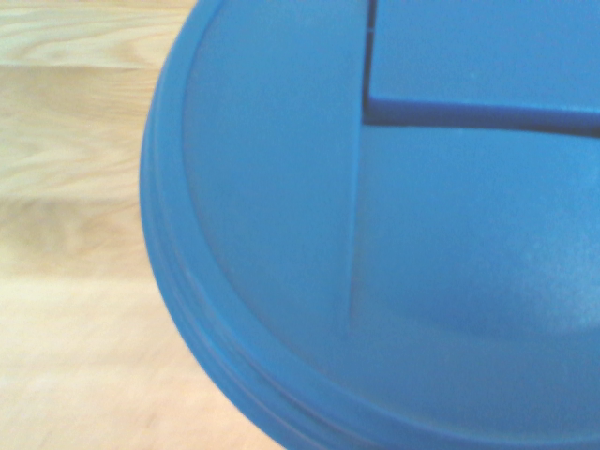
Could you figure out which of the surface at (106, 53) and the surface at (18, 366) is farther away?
The surface at (106, 53)
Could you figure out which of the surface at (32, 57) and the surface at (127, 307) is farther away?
The surface at (32, 57)
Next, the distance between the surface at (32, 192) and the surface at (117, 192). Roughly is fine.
Approx. 5 centimetres
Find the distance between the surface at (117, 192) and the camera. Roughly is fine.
Approx. 36 centimetres
